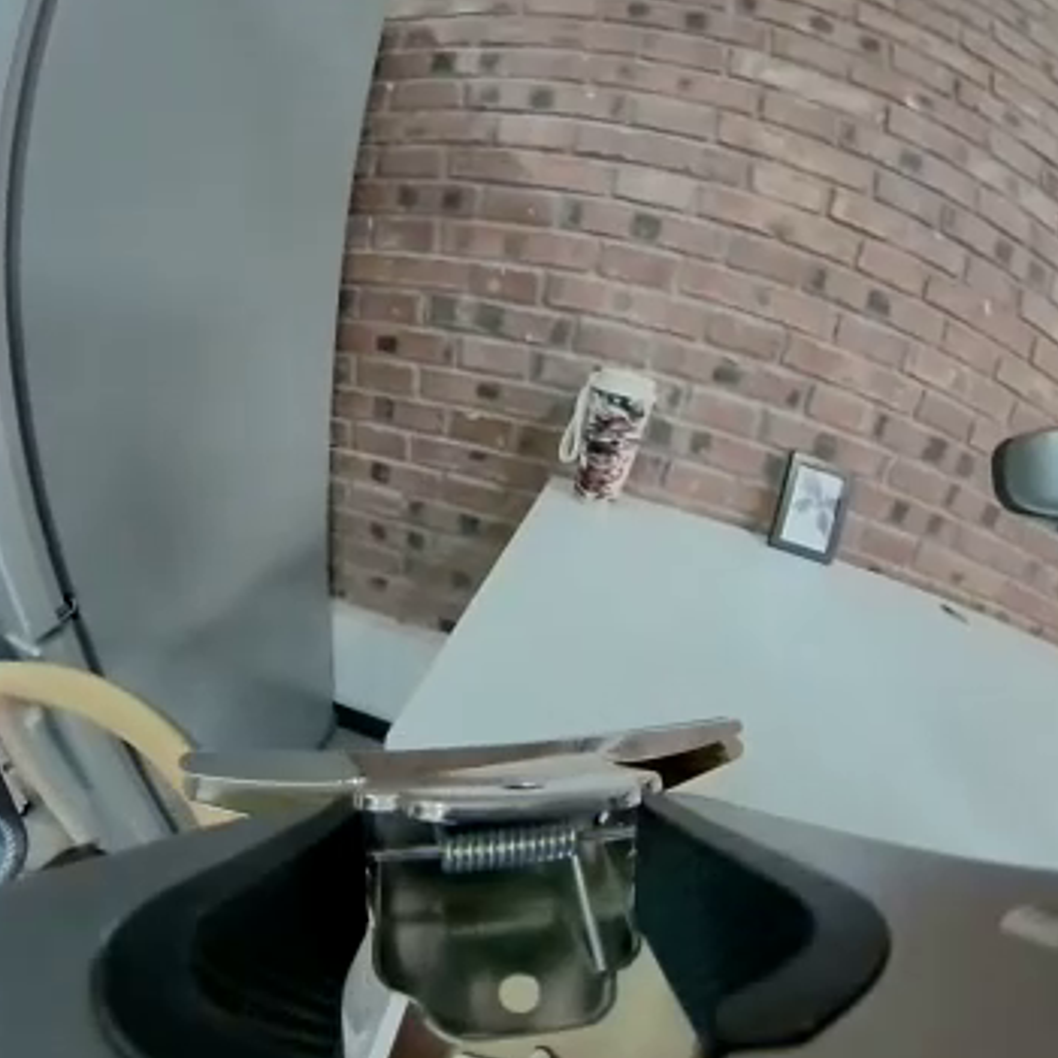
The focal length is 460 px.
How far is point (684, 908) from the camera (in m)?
0.07
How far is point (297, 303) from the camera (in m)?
0.54
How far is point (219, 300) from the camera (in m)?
0.41
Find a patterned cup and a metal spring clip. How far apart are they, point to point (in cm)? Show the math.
Patterned cup: at (612, 433), depth ≈ 57.4 cm
Metal spring clip: at (488, 926), depth ≈ 7.7 cm
Difference across the image ≈ 31.3 cm
Depth difference = 57.4 - 7.7 = 49.7 cm
Distance = sqrt(difference across the image^2 + depth difference^2) = sqrt(31.3^2 + 49.7^2) = 58.7 cm
